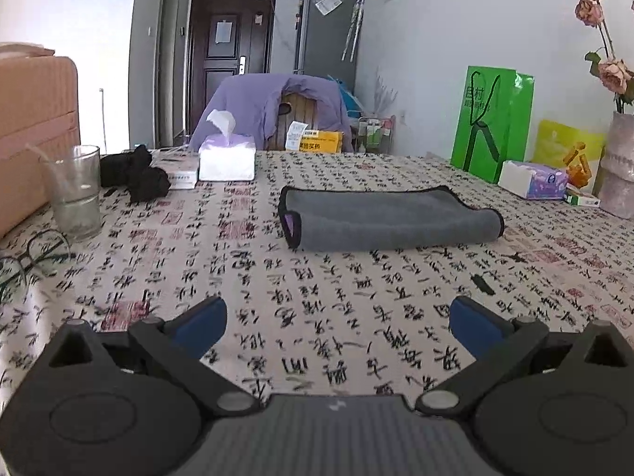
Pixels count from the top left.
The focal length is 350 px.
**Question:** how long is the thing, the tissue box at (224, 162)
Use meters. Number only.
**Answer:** 0.100

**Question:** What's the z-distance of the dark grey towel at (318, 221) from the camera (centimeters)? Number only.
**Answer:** 39.8

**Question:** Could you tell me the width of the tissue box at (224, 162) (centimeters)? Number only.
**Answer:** 6.9

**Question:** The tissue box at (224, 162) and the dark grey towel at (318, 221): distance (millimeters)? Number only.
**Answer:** 280

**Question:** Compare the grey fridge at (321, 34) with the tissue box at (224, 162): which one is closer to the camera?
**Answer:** tissue box

